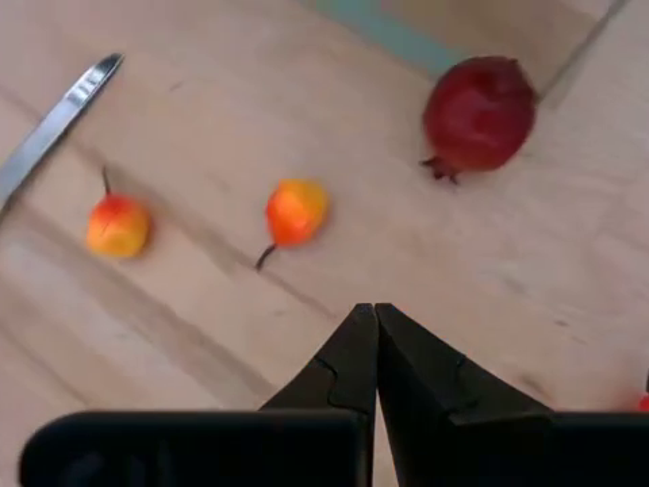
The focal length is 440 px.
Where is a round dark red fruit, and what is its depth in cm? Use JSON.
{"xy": [482, 106], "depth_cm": 17.3}
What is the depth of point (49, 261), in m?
0.250
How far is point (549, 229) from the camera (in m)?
0.209
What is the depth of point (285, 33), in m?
0.233
